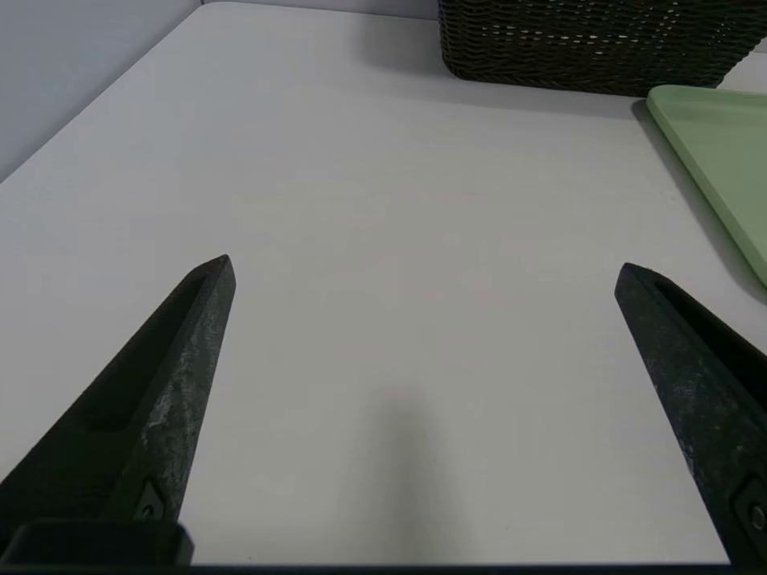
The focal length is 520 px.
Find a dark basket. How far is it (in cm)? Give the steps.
Pixel: (613, 46)
Edge pixels: (442, 48), (753, 48)
Apparent span = 753 - 442 = 311 px
Real span ≈ 24.1 cm
Distance from the camera = focal length * real span / apparent span = 520 * 24.1 / 311 = 40.3 cm
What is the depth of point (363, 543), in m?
0.17
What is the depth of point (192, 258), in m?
0.26
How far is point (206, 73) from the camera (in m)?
0.42
